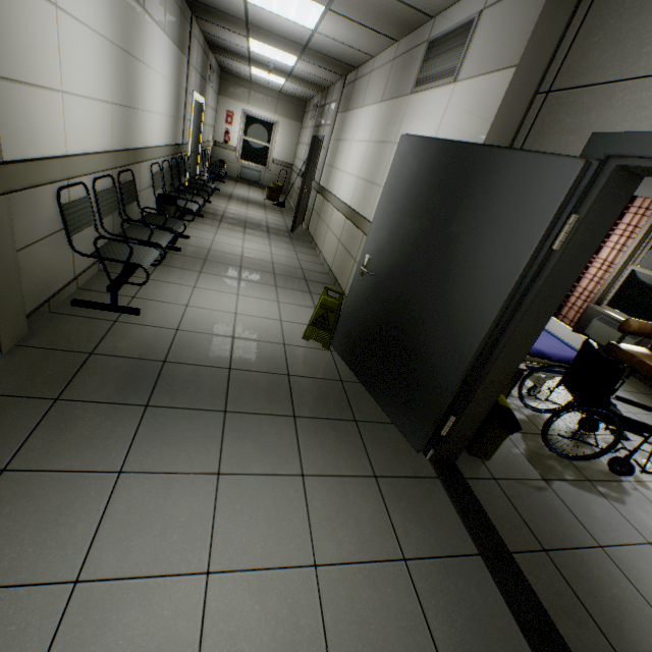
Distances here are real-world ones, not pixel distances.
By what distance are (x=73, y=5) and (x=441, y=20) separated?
3226 mm

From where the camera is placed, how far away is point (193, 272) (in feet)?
13.8

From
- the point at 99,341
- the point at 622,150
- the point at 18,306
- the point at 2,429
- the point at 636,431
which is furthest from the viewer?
the point at 636,431

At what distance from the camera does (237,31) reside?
236 inches

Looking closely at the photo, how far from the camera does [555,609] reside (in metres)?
1.73

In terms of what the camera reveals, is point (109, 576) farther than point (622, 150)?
No

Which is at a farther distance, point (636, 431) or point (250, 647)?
point (636, 431)

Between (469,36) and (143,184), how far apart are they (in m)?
4.30

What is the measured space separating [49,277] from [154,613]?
259 centimetres

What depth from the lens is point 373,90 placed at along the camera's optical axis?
16.3 feet

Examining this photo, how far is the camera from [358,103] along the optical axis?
18.5 feet

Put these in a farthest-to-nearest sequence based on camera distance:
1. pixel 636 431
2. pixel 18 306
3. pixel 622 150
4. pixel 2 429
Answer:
pixel 636 431 > pixel 18 306 > pixel 2 429 > pixel 622 150

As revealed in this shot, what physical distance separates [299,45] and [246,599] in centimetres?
744

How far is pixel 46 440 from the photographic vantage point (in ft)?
5.79

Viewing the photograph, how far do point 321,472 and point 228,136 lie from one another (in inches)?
512

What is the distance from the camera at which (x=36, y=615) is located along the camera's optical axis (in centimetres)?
119

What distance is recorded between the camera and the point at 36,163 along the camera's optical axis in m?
2.18

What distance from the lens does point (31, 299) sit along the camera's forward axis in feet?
8.05

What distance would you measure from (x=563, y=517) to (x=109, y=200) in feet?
16.1

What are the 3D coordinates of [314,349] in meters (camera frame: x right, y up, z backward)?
(-0.12, -0.25, -3.36)

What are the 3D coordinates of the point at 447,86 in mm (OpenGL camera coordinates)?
(1116, 2199, -2988)

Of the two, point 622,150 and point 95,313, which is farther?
point 95,313

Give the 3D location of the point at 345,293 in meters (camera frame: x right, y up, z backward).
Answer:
(0.29, 0.47, -4.75)
